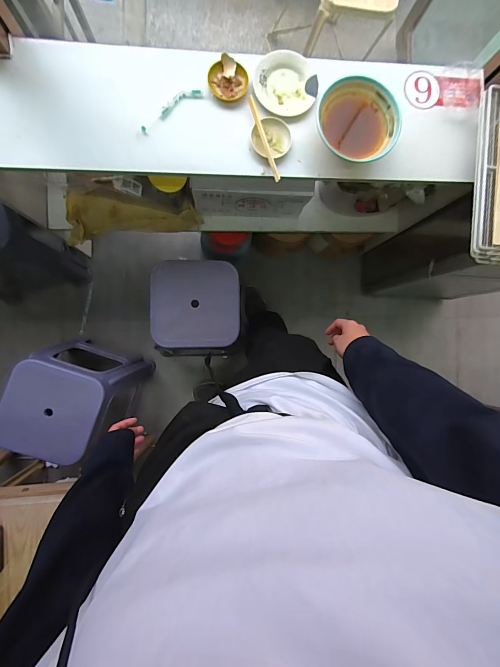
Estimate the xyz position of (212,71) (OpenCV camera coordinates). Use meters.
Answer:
(-0.084, -0.586, 0.742)

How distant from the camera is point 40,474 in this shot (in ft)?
4.54

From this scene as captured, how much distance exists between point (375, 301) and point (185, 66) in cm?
112.3

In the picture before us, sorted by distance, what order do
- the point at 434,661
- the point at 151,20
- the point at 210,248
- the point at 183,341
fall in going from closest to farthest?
1. the point at 434,661
2. the point at 183,341
3. the point at 210,248
4. the point at 151,20

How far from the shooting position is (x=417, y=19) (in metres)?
1.43

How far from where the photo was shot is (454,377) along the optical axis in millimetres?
1556

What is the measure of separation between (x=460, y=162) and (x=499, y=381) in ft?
3.93

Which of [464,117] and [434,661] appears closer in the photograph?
[434,661]

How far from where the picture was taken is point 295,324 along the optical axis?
1.54m

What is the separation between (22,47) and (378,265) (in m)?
1.34

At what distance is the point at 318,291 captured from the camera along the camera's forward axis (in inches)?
58.87

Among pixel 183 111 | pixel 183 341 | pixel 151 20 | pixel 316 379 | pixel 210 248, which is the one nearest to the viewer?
pixel 316 379

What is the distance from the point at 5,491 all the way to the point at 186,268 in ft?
2.77

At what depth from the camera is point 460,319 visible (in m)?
1.55

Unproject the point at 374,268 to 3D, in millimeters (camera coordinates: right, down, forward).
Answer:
(558, -291, 1486)

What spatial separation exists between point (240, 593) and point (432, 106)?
3.366 ft

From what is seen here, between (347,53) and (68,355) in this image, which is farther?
(347,53)

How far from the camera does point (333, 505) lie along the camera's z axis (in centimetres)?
23.2

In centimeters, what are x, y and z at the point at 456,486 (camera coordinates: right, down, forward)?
(16.7, 12.4, 26.8)

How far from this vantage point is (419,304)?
150.1 centimetres

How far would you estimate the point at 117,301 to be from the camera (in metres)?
1.44

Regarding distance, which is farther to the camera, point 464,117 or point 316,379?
point 464,117

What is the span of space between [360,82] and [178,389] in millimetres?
1228
